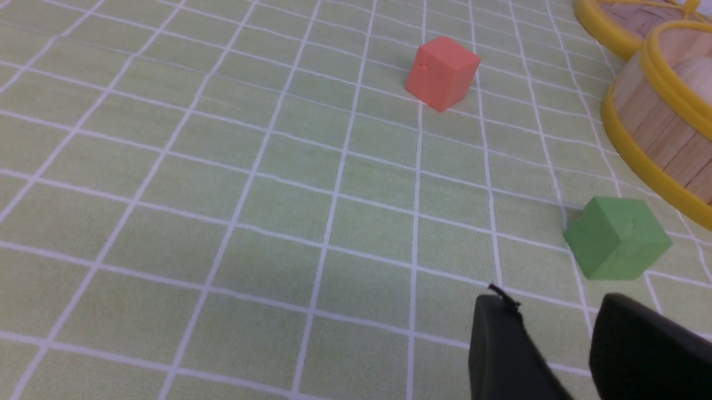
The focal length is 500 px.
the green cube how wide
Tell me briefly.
I'd estimate 5.0 centimetres.
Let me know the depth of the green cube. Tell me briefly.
Close to 26.8 centimetres.
